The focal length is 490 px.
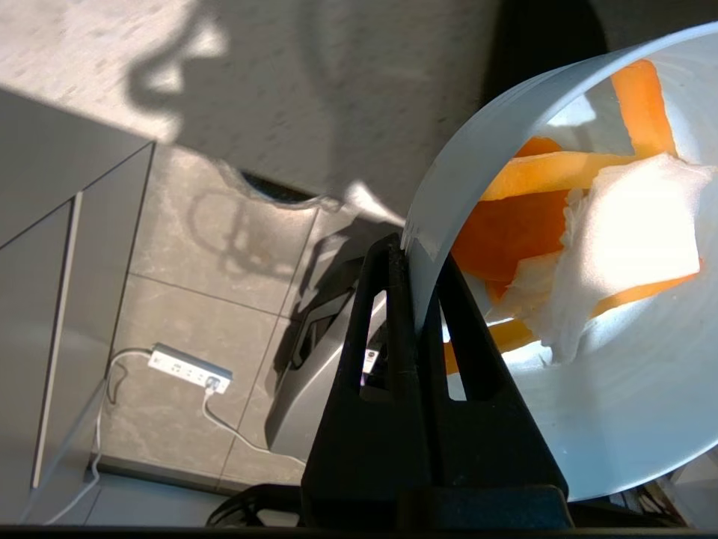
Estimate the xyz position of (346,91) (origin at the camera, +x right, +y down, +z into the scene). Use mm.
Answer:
(-6, -84, 230)

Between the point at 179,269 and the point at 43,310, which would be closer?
the point at 43,310

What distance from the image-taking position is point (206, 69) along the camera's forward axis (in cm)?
22.2

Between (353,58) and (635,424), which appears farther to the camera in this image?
(353,58)

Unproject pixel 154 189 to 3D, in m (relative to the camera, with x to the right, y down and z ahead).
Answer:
(-0.448, -0.175, 1.075)

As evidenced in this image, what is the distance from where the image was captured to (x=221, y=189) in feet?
3.569

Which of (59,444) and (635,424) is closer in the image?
(635,424)

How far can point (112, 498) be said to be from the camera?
1322 millimetres

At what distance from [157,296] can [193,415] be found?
1.282 feet

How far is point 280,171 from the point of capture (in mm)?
246

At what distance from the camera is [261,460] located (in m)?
1.474

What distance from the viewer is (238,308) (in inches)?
48.36

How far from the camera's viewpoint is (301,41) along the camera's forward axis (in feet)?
0.721

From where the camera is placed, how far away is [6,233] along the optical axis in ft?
1.569

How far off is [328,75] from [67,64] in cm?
11.5

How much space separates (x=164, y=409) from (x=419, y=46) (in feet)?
4.461

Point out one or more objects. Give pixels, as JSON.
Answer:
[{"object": "scraps", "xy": [604, 232]}, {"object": "dish", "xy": [672, 359]}]

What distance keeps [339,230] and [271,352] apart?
0.390 meters
